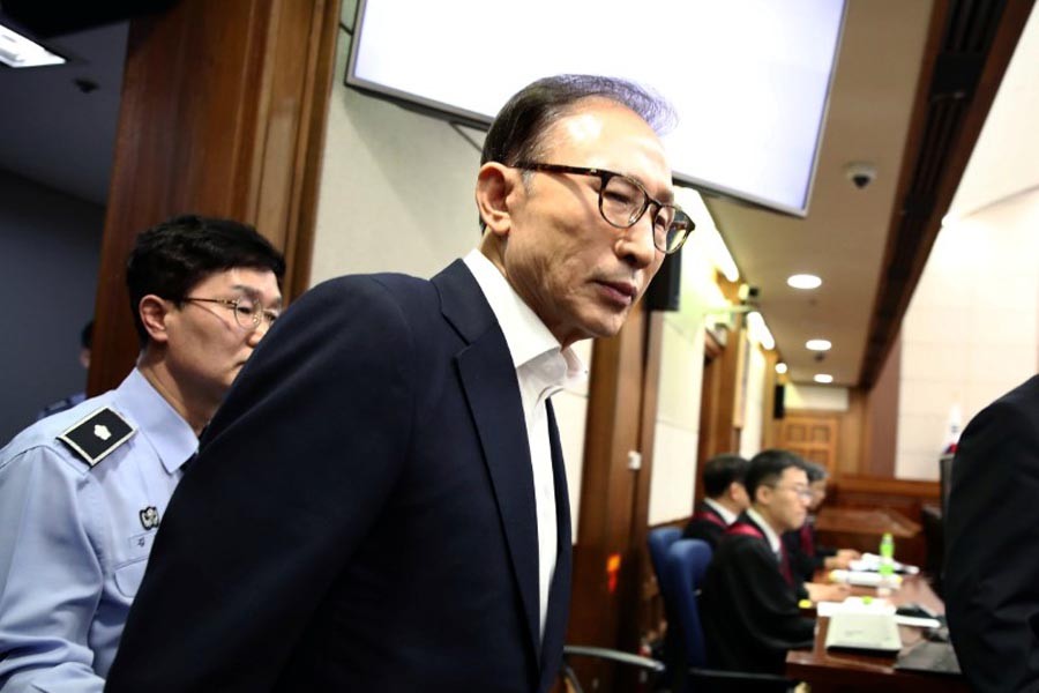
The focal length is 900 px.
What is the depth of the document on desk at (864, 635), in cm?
232.8
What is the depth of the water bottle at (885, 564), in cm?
500.0
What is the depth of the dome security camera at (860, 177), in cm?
458.6
